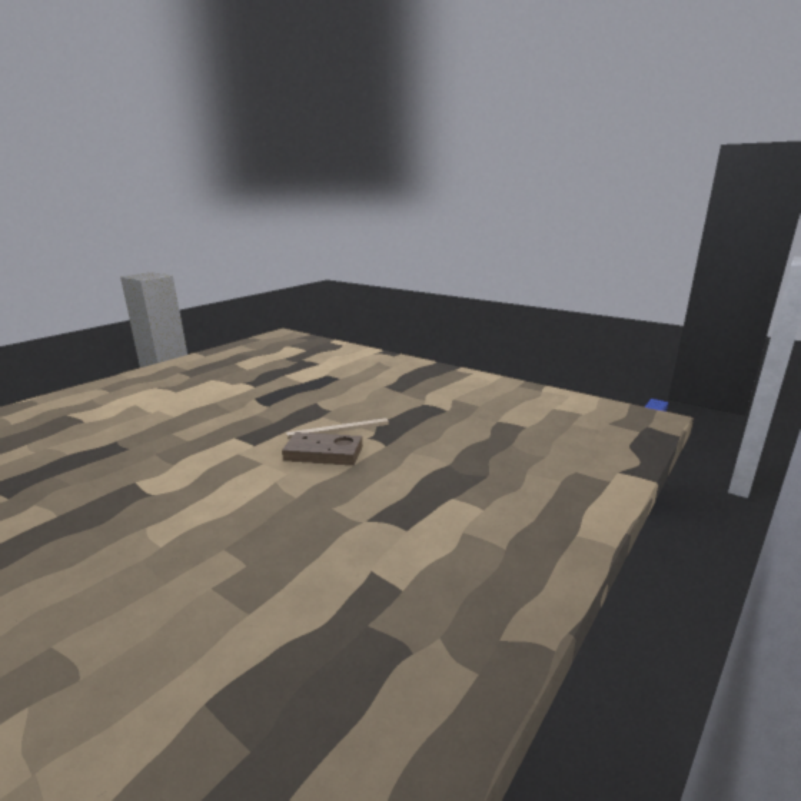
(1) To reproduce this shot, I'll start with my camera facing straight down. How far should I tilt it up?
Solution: 67 degrees
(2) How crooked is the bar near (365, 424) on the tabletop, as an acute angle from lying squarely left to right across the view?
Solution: 17 degrees
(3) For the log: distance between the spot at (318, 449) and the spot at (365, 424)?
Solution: 11.3 centimetres
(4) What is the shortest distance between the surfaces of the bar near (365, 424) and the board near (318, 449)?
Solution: 1.4 centimetres
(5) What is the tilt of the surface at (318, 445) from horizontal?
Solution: 1 degree
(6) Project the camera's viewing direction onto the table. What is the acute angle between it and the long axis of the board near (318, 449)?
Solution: 81 degrees
